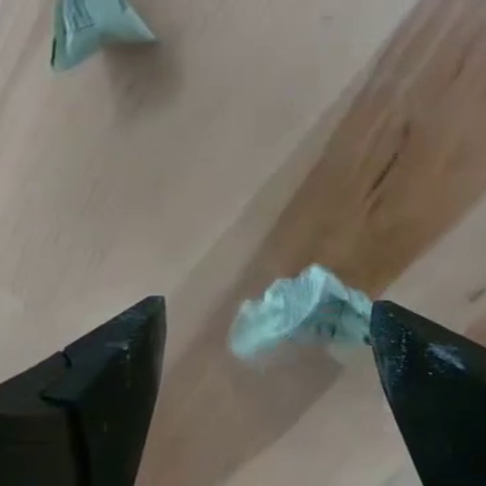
[request] Which way and how far, on each of its three axes, should the hand travel to reach the pale green packet seen at x=95, y=22? A rough figure will do.
[reply] left by 2 inches / up by 3 inches / forward by 1 inch
